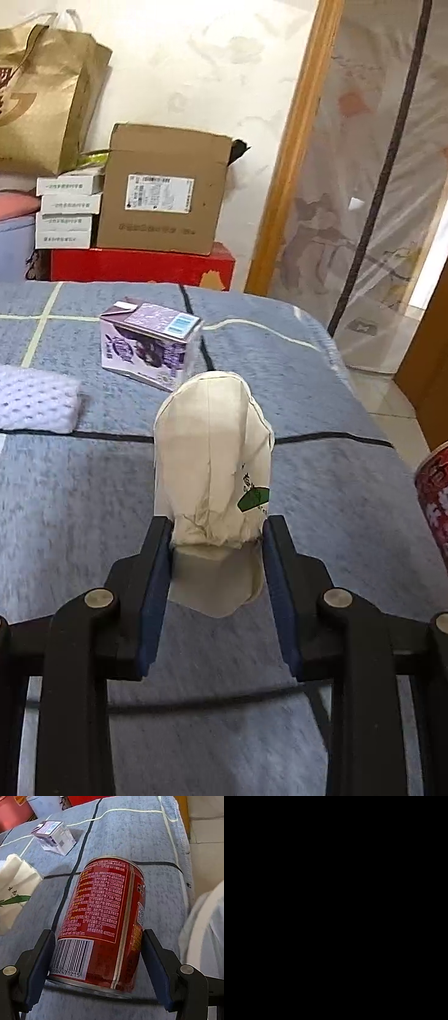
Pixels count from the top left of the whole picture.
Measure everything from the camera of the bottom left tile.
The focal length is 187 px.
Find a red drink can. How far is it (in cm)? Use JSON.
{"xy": [106, 926], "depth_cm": 9.7}
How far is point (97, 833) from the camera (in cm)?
33.1
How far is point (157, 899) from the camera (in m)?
0.19
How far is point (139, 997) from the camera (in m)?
0.13
